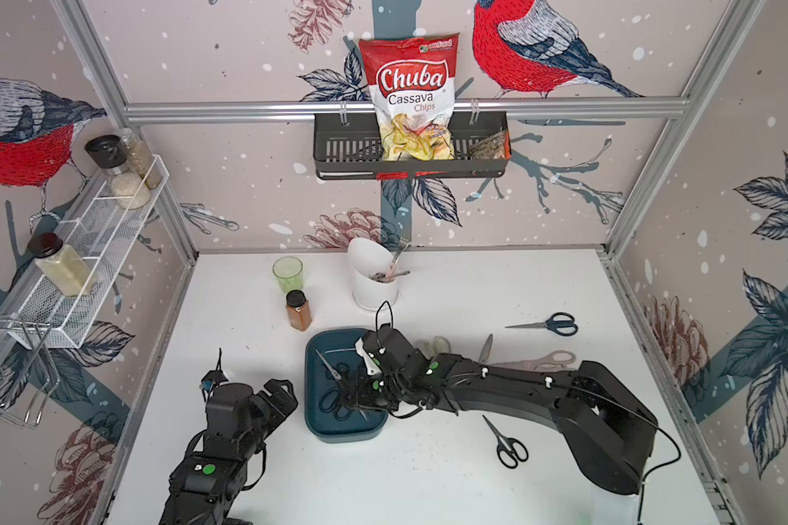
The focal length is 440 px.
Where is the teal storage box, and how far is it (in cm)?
(327, 352), 100.6 cm
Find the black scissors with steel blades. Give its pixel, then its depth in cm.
(487, 350), 102.4 cm
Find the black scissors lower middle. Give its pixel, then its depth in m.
(344, 402), 0.845 m
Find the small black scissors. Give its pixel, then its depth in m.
(344, 400), 0.846 m
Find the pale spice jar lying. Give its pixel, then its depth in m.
(65, 267), 0.676 m
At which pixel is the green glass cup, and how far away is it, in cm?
(290, 271), 110.7 cm
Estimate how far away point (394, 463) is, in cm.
86.3
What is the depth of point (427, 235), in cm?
124.5
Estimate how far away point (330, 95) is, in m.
0.962
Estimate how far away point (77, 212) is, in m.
0.800
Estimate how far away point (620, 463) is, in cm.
48.2
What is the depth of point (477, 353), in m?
1.012
